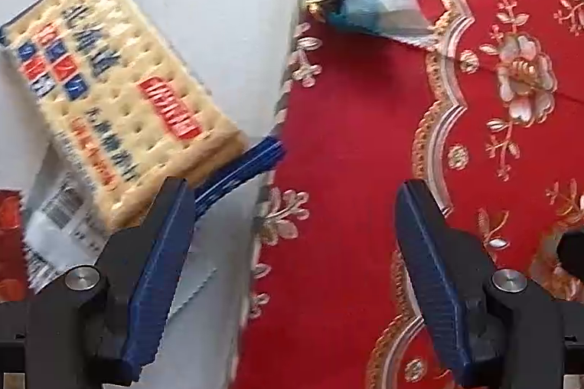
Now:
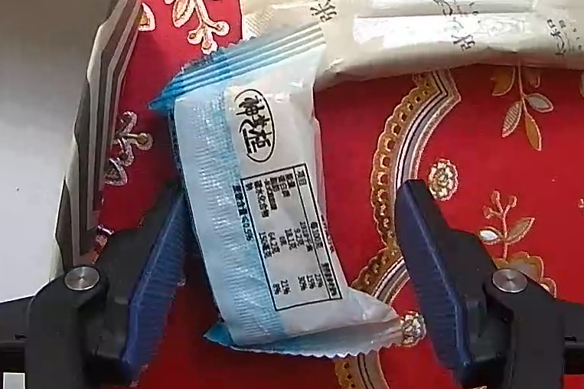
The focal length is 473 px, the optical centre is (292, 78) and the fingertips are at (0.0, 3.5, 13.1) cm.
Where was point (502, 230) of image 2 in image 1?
[510, 16]
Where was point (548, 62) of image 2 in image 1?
out of view
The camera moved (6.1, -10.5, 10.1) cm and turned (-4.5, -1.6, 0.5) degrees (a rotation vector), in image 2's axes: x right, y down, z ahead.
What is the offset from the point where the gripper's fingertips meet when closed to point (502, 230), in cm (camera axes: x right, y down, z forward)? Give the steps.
In image 1: (510, 16)
Lens distortion: too large to triangulate
Estimated depth ≈ 13.8 cm
Right of the camera ≈ 6.9 cm
Down from the camera ≈ 5.0 cm
Offset = (right, down, depth) − fingertips = (6.9, 5.0, 13.8) − (0.0, 3.5, 13.1) = (6.9, 1.5, 0.7) cm
Between the fingers? no
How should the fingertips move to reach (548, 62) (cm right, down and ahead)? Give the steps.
In image 1: out of view, so can't triangulate
Estimated depth ≈ 13.8 cm
Right of the camera ≈ 8.3 cm
Down from the camera ≈ -0.5 cm
Offset = (right, down, depth) − fingertips = (8.3, -0.5, 13.8) − (0.0, 3.5, 13.1) = (8.3, -4.0, 0.7) cm
Between the fingers? no
